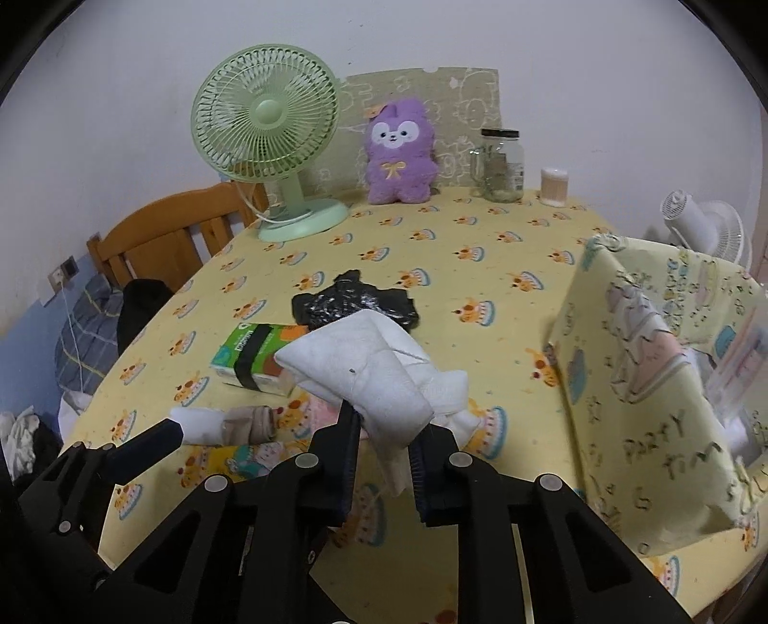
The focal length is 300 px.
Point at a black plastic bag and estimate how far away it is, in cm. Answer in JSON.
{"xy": [350, 295], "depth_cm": 22.6}
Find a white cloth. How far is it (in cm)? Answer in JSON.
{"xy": [361, 358], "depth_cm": 11.1}
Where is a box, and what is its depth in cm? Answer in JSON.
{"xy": [244, 363], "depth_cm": 19.9}
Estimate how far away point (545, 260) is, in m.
0.301
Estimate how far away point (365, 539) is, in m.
0.121
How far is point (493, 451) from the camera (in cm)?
14.9
